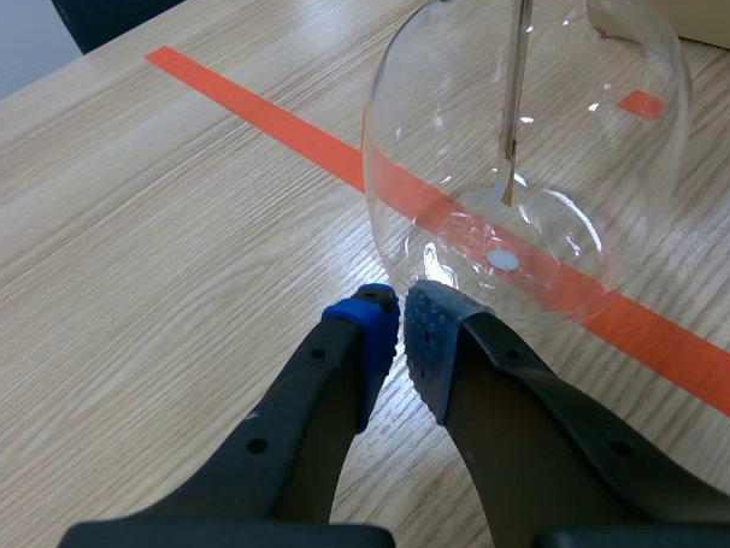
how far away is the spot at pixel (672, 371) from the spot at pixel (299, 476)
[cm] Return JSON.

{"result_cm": 13.3}

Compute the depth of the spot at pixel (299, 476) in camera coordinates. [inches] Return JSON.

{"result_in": 2.6}

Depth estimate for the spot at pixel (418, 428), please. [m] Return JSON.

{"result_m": 0.151}

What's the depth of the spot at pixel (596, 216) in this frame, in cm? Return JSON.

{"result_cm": 18.8}

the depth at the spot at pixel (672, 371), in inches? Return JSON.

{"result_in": 5.8}

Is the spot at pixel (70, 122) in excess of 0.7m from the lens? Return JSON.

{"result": false}

